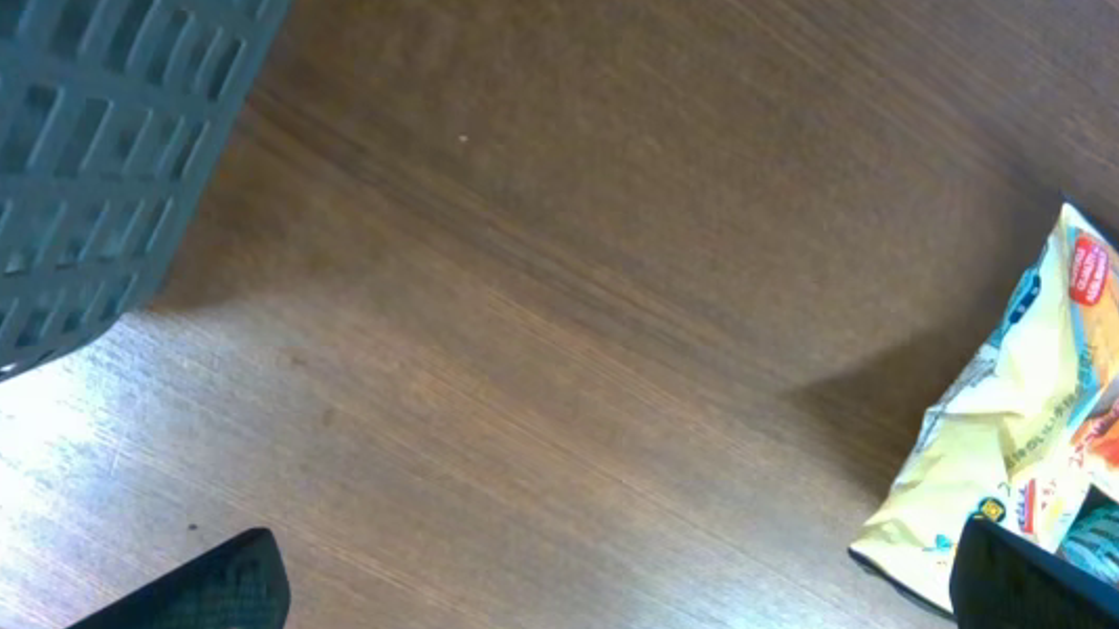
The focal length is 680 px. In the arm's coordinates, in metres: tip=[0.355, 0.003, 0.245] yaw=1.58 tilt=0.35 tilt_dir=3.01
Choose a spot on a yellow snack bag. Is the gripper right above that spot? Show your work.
Yellow snack bag: at (1052, 426)
Spot straight below the gripper: (596, 332)
Offset right in the image: about 0.213 m
Offset up in the image: about -0.037 m
Image right, in the arm's axes = (cos(yaw), sin(yaw)) = (cos(1.58), sin(1.58)) = (-0.009, 1.000)
Image up, in the arm's axes = (-sin(yaw), cos(yaw)) = (-1.000, -0.009)
Move = offset right * image right + offset up * image up = 0.213 * (-0.009, 1.000) + (-0.037) * (-1.000, -0.009) = (0.035, 0.213) m
New position = tip + move = (0.355, 0.003) + (0.035, 0.213) = (0.390, 0.216) m
Distance to move = sqrt(0.035^2 + 0.213^2) = 0.216 m
Lined up (within 0.02 m)? 0.216 >= 0.02, so no
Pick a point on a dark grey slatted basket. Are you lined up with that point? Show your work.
Dark grey slatted basket: at (97, 114)
Spot straight below the gripper: (596, 332)
Offset right in the image: about -0.158 m
Offset up in the image: about 0.083 m
Image right, in the arm's axes = (cos(yaw), sin(yaw)) = (cos(1.58), sin(1.58)) = (-0.009, 1.000)
Image up, in the arm's axes = (-sin(yaw), cos(yaw)) = (-1.000, -0.009)
Move = offset right * image right + offset up * image up = -0.158 * (-0.009, 1.000) + 0.083 * (-1.000, -0.009) = (-0.082, -0.159) m
New position = tip + move = (0.355, 0.003) + (-0.082, -0.159) = (0.273, -0.156) m
Distance to move = sqrt((-0.082)^2 + (-0.159)^2) = 0.179 m
Lined up (within 0.02 m)? 0.179 >= 0.02, so no
